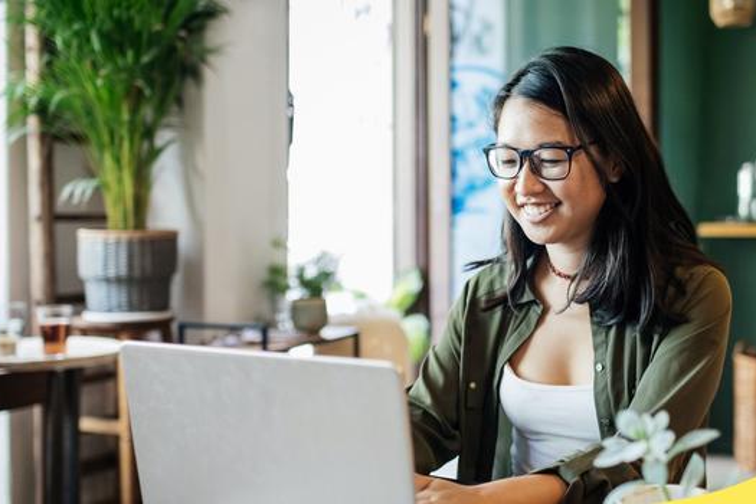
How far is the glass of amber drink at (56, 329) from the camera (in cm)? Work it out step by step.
Edge pixels: (54, 304), (54, 355)
Actual span ≈ 13.3 cm
Span in the image = 355 - 304 = 51 px
Focal length ≈ 1010 px
Distance from the camera = focal length * actual span / span in the image = 1010 * 13.3 / 51 = 263.4 cm
